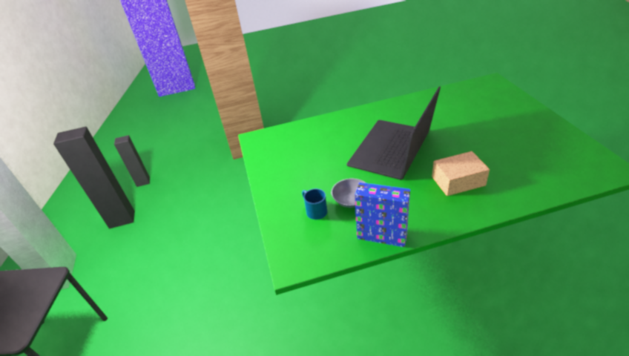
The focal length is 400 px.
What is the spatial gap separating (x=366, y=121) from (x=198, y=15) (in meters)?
1.387

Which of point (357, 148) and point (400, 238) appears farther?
point (357, 148)

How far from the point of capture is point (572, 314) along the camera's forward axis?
201.0cm

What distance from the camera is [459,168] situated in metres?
1.468

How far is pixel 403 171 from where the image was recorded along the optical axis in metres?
1.533

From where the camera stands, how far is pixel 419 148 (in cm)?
169.8

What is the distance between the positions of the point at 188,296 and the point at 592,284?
87.30 inches

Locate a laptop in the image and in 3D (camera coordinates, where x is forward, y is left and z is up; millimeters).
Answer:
(392,144), at (1724, -336, 142)

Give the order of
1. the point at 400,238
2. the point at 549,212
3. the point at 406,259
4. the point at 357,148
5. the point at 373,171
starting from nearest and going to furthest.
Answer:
the point at 400,238 → the point at 549,212 → the point at 373,171 → the point at 357,148 → the point at 406,259

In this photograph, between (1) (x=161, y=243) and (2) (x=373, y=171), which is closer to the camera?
(2) (x=373, y=171)

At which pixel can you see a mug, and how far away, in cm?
(315, 208), 142.1 cm

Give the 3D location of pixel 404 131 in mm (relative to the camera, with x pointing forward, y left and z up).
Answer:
(1788, -402, 207)

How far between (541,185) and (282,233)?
3.152 feet

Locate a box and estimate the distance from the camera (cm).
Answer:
[382,213], 125.3 cm

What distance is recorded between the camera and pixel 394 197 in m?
1.207

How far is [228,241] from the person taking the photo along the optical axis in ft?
8.585

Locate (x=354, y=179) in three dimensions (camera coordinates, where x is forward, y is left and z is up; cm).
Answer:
(153.7, -15.5, -0.4)

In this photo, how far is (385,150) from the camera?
1704 mm

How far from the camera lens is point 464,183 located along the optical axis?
1462 mm

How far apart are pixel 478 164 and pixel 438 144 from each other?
10.41 inches
